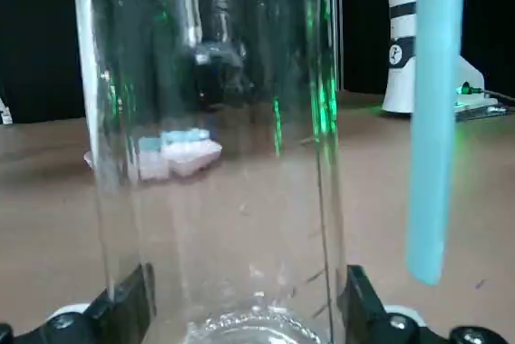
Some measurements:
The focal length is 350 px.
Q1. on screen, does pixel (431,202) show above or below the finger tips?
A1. Above.

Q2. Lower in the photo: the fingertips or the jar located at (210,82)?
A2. The fingertips.

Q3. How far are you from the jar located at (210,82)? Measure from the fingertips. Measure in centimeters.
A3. 9.4 cm.

